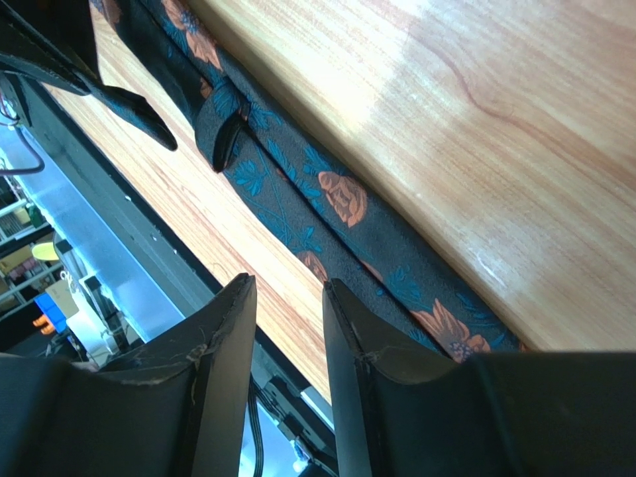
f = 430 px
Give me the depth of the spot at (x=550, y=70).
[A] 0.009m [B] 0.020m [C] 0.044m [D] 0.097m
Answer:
[D] 0.097m
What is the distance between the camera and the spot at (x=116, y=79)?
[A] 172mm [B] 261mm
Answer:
[B] 261mm
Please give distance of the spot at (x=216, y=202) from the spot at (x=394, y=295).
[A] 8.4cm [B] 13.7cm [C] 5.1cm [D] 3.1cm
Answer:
[B] 13.7cm
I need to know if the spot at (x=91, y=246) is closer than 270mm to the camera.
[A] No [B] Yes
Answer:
[A] No
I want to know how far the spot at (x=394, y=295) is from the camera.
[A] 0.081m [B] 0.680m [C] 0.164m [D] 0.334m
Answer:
[C] 0.164m
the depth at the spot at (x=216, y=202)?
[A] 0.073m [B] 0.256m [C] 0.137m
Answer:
[B] 0.256m
